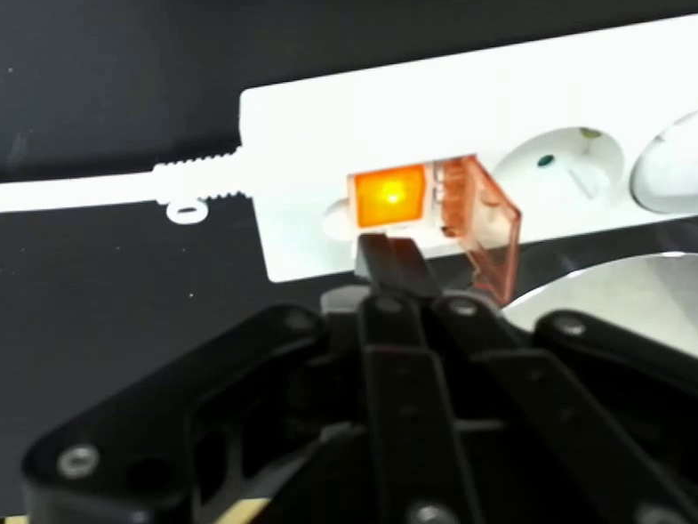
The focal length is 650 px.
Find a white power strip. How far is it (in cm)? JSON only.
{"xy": [500, 104], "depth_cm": 18.0}
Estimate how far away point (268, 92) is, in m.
0.201
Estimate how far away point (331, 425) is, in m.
0.127
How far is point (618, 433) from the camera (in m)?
0.086
